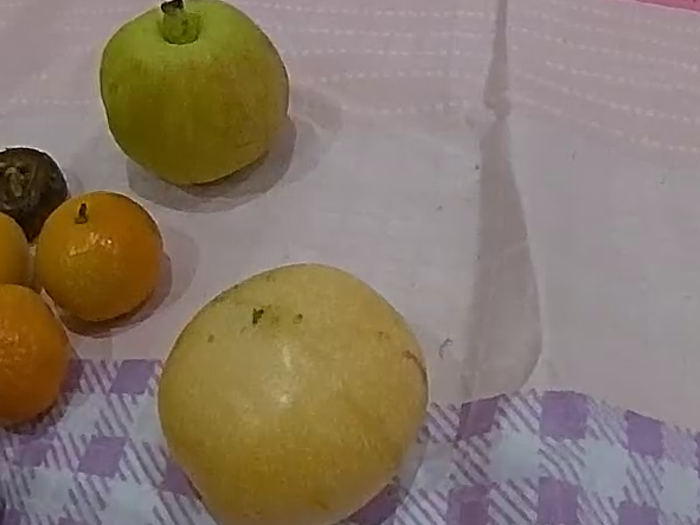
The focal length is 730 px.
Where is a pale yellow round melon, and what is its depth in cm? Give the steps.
Position in the image: (294, 384)
Endpoints: (185, 473), (404, 322)
Size in pixels = sqrt((404 - 185)**2 + (473 - 322)**2) = 266 px
Real size ~ 6.2 cm
Depth = focal length * real size / size in pixels = 730 * 6.2 / 266 = 17.0 cm
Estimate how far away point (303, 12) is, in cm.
32.4
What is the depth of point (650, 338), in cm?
21.1
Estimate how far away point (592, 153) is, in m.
0.257
